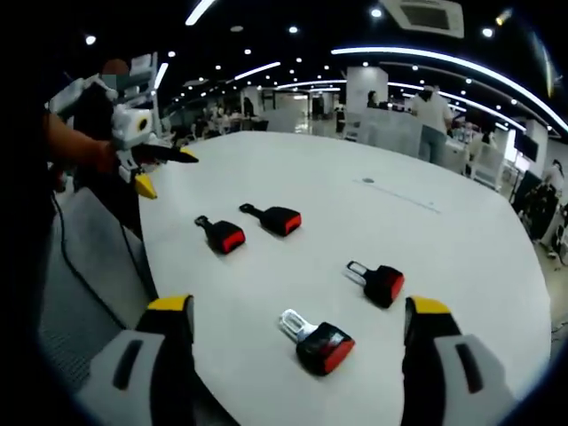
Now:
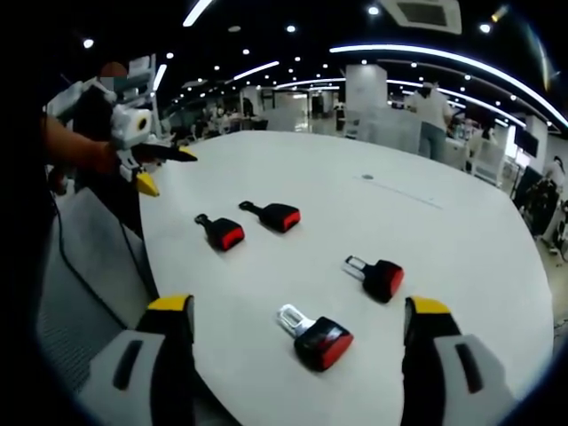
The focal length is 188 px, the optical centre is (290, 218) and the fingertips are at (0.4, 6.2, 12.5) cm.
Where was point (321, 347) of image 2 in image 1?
[323, 353]
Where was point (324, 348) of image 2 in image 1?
[326, 353]
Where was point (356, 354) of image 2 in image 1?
[357, 359]
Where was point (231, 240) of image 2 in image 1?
[231, 243]
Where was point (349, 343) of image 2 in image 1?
[350, 349]
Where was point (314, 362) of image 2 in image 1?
[316, 367]
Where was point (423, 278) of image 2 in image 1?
[423, 283]
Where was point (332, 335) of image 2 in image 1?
[334, 341]
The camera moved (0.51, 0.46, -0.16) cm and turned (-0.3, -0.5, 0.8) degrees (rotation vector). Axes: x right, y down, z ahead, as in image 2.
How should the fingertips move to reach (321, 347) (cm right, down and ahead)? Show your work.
In image 1: (323, 353)
Lens distortion: too large to triangulate
Depth by eye: about 14.5 cm
Right of the camera: about 2.9 cm
Down from the camera: about 12.2 cm
Offset = (right, down, depth) - fingertips = (2.9, 12.2, 14.5) - (0.4, 6.2, 12.5) = (2.5, 6.0, 2.0) cm
Between the fingers? no
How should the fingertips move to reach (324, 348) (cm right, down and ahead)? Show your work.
In image 1: (326, 353)
Lens distortion: too large to triangulate
Depth by eye: about 14.4 cm
Right of the camera: about 3.2 cm
Down from the camera: about 12.2 cm
Offset = (right, down, depth) - fingertips = (3.2, 12.2, 14.4) - (0.4, 6.2, 12.5) = (2.8, 6.0, 1.9) cm
Between the fingers? no
